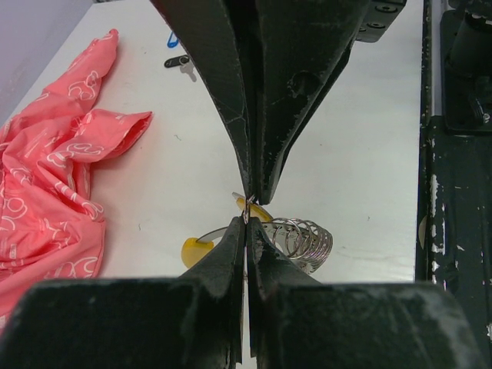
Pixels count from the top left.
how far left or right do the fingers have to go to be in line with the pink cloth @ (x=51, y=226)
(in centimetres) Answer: 22.6 centimetres left
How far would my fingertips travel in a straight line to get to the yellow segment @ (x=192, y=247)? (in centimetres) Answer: 3.7 centimetres
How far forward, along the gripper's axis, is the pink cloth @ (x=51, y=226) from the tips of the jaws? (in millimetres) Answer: 102 millimetres
